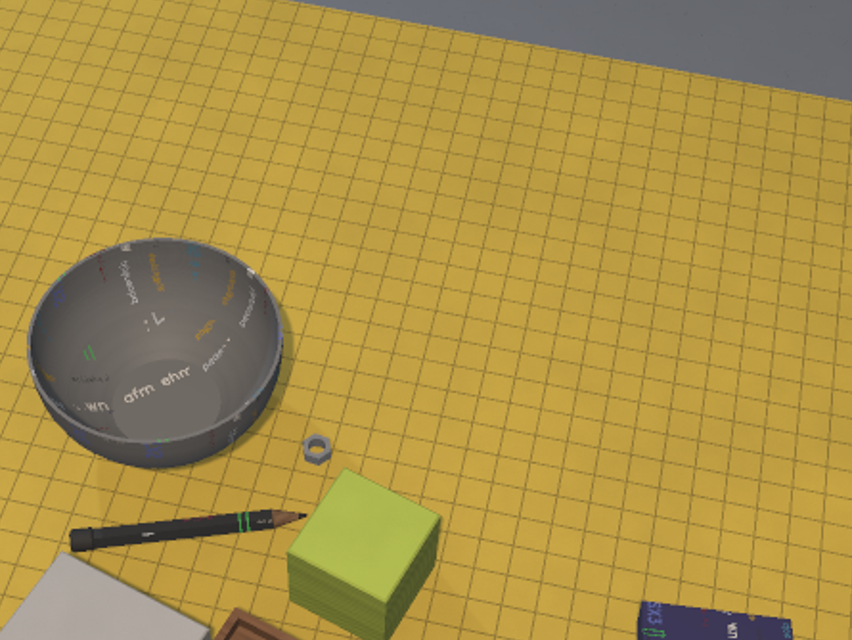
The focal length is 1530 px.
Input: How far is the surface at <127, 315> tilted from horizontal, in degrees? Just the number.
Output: 53
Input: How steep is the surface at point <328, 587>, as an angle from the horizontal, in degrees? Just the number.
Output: 90
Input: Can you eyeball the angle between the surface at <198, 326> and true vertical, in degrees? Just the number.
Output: 44
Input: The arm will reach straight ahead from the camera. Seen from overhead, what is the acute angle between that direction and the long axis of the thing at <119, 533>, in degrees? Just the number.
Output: 77
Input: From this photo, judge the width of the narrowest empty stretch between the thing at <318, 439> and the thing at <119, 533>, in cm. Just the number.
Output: 3.0
